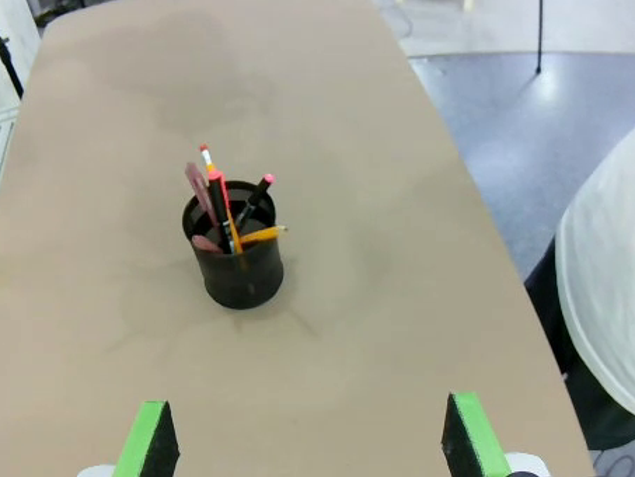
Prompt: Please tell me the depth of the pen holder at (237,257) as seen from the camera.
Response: 42.5cm

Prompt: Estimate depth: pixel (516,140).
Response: 199.2cm

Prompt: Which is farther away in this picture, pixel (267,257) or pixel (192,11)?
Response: pixel (192,11)

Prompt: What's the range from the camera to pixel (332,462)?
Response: 41.0cm

